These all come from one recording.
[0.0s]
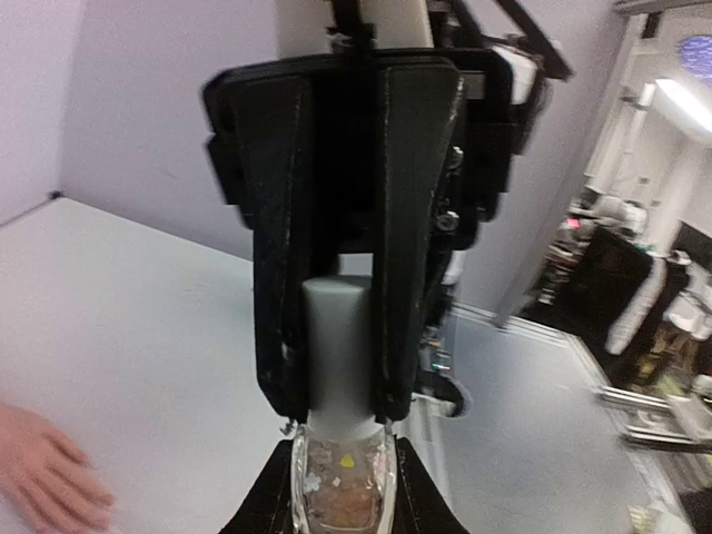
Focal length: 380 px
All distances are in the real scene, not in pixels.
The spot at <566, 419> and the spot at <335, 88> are 26.9 inches apart.
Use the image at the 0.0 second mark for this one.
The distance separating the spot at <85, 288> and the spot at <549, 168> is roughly 33.0 inches.
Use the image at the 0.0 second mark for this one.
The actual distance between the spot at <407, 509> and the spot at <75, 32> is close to 36.4 inches.
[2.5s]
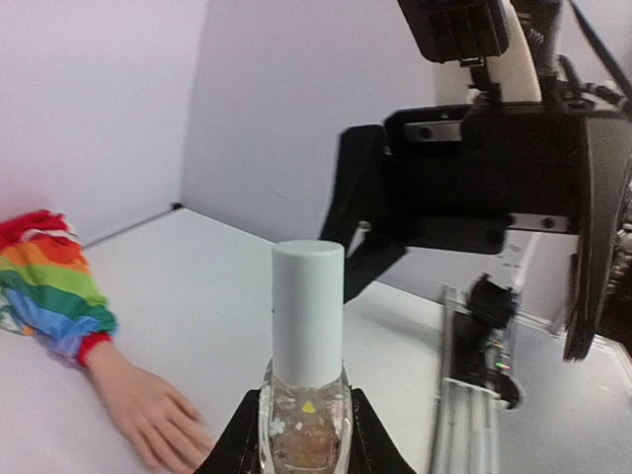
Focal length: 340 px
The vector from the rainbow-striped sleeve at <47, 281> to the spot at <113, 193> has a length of 14.4 inches.
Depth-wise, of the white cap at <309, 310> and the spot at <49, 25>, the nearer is the white cap at <309, 310>.
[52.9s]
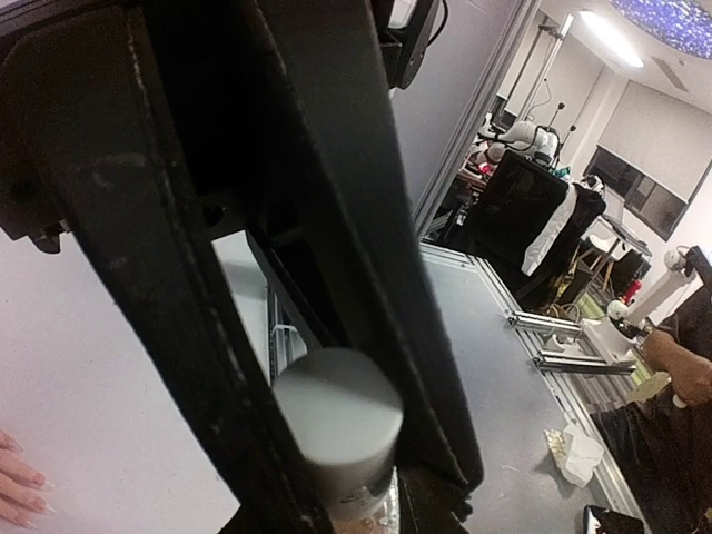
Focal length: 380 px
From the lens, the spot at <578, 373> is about 27.7 inches away.
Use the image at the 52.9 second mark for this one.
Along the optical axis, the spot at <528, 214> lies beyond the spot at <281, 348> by 38.3 inches.
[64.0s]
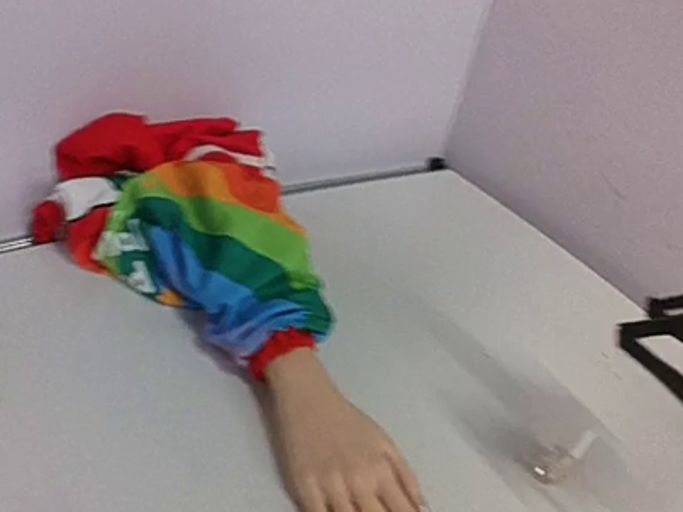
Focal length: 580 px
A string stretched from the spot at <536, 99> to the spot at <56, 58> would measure 25.9 inches.
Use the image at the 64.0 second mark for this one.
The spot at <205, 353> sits 18.9 inches from the camera.
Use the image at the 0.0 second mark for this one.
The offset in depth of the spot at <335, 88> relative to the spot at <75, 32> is -18.0 inches.
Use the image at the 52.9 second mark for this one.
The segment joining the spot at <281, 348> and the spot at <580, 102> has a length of 209.6 inches.
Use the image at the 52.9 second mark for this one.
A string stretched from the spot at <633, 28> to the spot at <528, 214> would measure 145.2 inches.
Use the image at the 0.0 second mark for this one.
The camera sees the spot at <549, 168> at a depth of 25.8 inches.
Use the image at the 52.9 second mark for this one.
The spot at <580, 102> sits 161.4 inches from the camera.
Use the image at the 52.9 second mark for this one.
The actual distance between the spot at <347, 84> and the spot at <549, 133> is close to 84.4 inches.
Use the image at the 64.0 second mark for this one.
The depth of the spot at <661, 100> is 26.3 inches.
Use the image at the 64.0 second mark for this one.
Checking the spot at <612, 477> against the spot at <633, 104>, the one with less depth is the spot at <612, 477>.
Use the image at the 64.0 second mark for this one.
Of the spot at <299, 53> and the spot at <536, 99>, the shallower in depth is the spot at <299, 53>.
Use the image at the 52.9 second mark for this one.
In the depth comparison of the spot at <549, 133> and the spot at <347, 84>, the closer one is the spot at <347, 84>.
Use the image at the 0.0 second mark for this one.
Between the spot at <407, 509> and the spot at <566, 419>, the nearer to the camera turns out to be the spot at <407, 509>.
